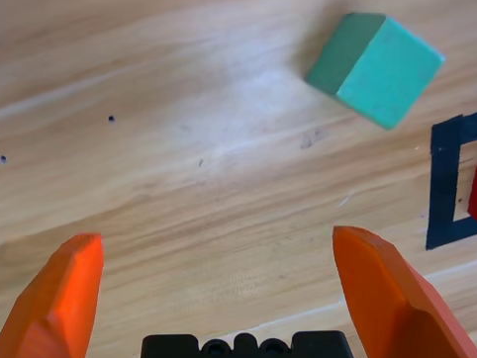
Operator: What width must the gripper clear to close on the green cube @ column 374, row 65? Tell me briefly.
Robot: Just about 0.056 meters.
Operator: What's the camera depth reading for the green cube @ column 374, row 65? Tell me briefly.
Robot: 0.181 meters, roughly.
Operator: What is the distance between the camera and the tape square @ column 445, row 185? Answer in a sentence.
Robot: It's roughly 0.270 meters from the lens.
